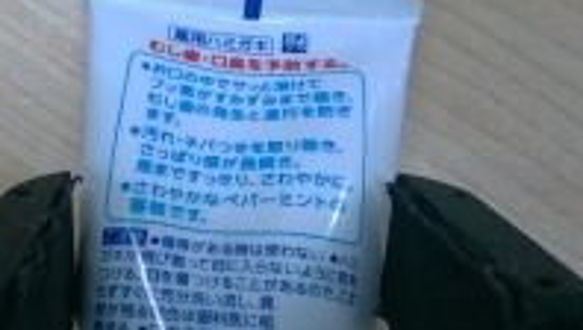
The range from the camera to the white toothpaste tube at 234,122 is 91 mm.
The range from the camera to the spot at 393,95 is 101 mm.
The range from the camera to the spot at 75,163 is 117 mm.
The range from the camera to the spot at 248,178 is 91 mm.
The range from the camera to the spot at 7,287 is 62 mm.
